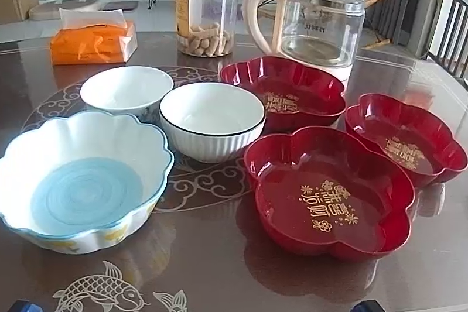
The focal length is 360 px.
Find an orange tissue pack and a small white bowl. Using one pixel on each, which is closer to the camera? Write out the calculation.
Orange tissue pack: at (89, 36), depth ≈ 56.8 cm
Small white bowl: at (210, 120), depth ≈ 41.3 cm
Depths: 41.3 < 56.8
Answer: small white bowl
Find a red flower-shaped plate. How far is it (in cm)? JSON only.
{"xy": [327, 194], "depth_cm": 36.3}
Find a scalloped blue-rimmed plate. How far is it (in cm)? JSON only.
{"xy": [77, 184], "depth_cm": 36.1}
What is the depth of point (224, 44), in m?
0.604
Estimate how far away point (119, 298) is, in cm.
28.2
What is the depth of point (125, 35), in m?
0.572
